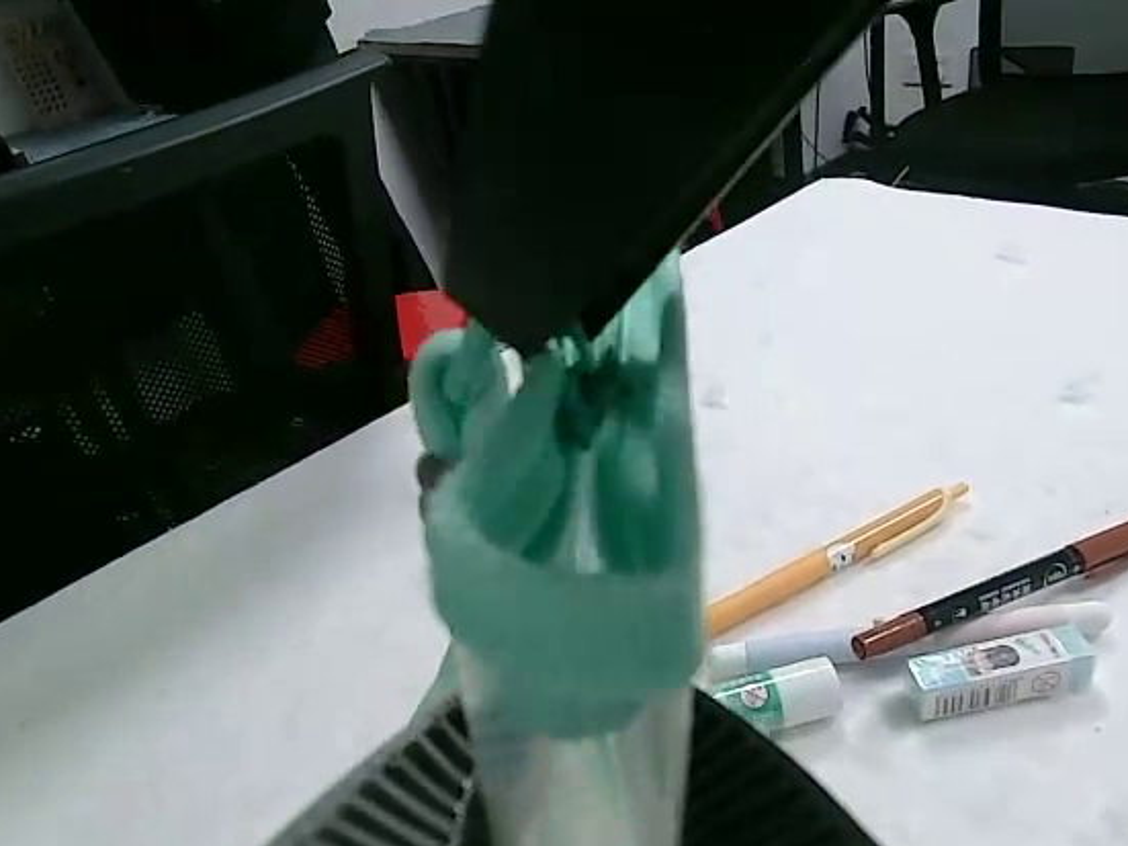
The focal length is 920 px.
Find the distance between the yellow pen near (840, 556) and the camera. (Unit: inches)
Roughly 14.1 in from the viewpoint.
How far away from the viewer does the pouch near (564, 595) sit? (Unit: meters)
Around 0.096 m.
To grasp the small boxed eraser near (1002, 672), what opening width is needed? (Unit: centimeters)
2.0 cm, roughly.
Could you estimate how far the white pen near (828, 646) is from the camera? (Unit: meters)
The camera is 0.321 m from the white pen near (828, 646).
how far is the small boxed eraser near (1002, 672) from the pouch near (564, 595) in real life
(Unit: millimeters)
About 241 mm.
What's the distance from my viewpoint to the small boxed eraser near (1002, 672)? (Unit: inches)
It's about 11.6 in away.
